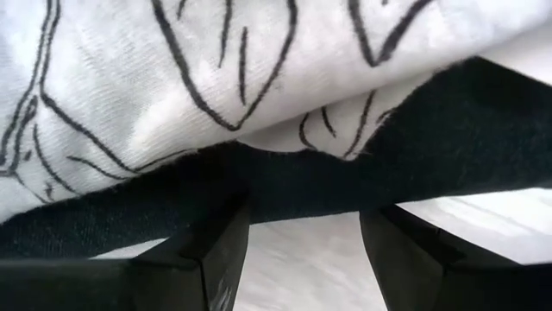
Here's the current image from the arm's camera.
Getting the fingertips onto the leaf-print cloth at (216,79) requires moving 24 mm left, 50 mm up and 30 mm back.
